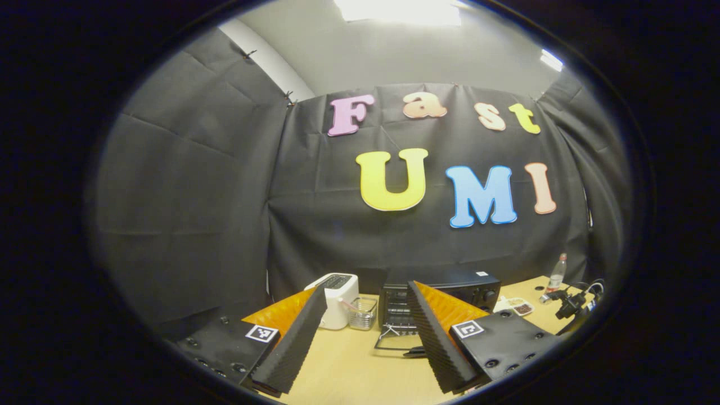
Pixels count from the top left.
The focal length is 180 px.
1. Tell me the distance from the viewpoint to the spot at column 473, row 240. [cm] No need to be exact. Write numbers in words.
sixty-eight centimetres
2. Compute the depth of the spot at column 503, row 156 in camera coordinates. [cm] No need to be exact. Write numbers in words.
seventy centimetres
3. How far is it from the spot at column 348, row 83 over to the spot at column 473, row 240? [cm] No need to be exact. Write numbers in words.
two hundred sixty-four centimetres
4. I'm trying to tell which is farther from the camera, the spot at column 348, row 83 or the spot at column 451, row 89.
the spot at column 348, row 83
